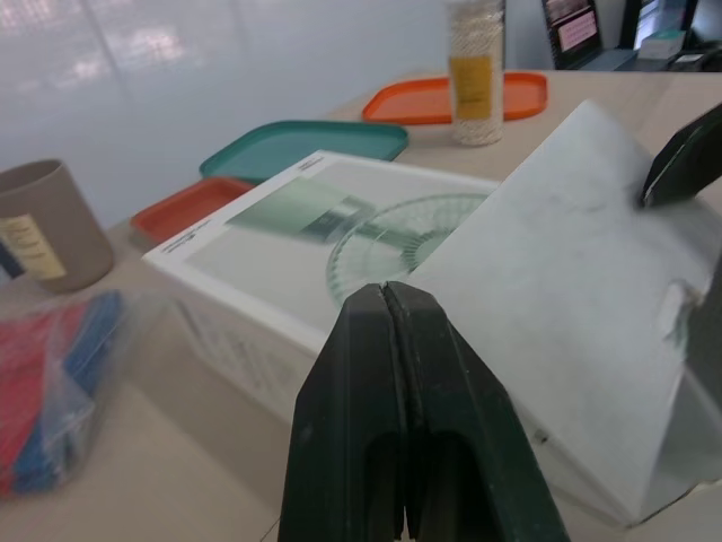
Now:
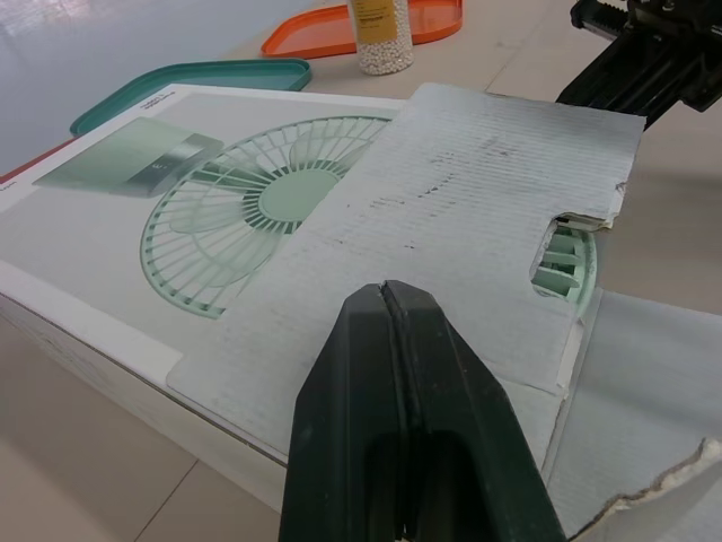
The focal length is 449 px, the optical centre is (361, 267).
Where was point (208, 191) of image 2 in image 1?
[372, 244]
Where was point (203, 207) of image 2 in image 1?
[371, 257]
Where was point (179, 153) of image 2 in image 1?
[340, 211]
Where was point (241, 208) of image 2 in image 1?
[403, 260]
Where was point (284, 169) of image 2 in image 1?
[432, 233]
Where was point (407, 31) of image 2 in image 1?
[500, 109]
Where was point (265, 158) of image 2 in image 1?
[414, 223]
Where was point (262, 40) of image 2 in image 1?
[361, 104]
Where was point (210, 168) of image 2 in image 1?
[369, 226]
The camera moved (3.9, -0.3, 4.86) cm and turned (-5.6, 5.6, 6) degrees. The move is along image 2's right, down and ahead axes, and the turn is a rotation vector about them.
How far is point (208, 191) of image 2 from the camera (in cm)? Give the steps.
Same point in image 1: (372, 244)
Lens distortion: small
With the camera's turn undone = (372, 244) rotated by (5.6, -5.6, -6) degrees = (323, 201)
Shift in x = 323 - 208 = 115 px
Pixels from centre = 323 - 361 = -38 px
Depth = (focal length · move right - pixels from centre · move ahead) / shift = (449 · 3.9 - (-38) · 4.86) / 115 = (1751.1 - (-184.68)) / 115 = 1935.78 / 115 = 16.8 cm
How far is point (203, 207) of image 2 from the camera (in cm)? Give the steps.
Same point in image 1: (371, 257)
Lens distortion: small
With the camera's turn undone = (371, 257) rotated by (5.6, -5.6, -6) degrees = (324, 214)
Shift in x = 324 - 203 = 121 px
Pixels from centre = 324 - 361 = -37 px
Depth = (focal length · move right - pixels from centre · move ahead) / shift = (449 · 3.9 - (-37) · 4.86) / 121 = (1751.1 - (-179.82)) / 121 = 1930.92 / 121 = 16.0 cm
